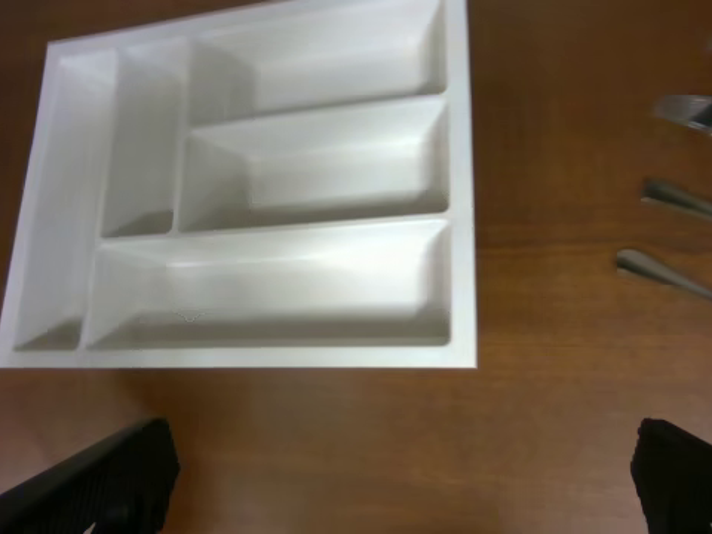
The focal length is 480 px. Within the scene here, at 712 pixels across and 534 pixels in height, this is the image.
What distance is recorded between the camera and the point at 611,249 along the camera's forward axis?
36.6 cm

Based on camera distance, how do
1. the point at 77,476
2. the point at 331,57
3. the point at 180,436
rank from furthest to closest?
the point at 331,57 → the point at 180,436 → the point at 77,476

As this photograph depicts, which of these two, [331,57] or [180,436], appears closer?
[180,436]

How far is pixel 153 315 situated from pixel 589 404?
0.396 meters

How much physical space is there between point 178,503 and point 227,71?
1.349 feet

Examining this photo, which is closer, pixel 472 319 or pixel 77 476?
pixel 77 476

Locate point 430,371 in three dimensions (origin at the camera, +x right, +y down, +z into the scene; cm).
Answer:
(6.2, 8.6, 39.1)

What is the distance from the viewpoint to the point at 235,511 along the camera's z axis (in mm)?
418

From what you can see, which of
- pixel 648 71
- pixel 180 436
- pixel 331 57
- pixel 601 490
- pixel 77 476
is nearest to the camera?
pixel 77 476

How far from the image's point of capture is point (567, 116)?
399 millimetres

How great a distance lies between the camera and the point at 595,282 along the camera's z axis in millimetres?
365

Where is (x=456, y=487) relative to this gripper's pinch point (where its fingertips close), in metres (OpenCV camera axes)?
(0.070, 0.136, 0.273)

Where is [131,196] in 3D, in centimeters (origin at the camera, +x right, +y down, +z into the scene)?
(-21.9, -6.9, 49.2)

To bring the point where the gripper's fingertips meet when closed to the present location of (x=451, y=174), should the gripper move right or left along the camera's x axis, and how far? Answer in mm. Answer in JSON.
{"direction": "right", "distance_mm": 66}

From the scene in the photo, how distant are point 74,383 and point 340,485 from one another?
0.288m

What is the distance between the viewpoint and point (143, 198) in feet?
1.640

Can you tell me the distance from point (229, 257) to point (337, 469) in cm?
21.3

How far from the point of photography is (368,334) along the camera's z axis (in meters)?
0.412

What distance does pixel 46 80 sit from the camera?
530 millimetres

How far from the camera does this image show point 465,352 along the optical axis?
1.107 feet

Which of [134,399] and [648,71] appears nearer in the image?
[648,71]

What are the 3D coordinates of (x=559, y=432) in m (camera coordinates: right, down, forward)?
(0.155, 0.126, 0.352)

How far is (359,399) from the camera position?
1.328 feet

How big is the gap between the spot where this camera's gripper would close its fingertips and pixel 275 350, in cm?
29.6

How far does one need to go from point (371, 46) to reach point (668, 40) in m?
0.266

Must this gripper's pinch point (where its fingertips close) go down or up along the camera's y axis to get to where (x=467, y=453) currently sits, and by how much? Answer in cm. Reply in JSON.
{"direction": "down", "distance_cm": 11.1}

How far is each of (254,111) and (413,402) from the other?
325 mm
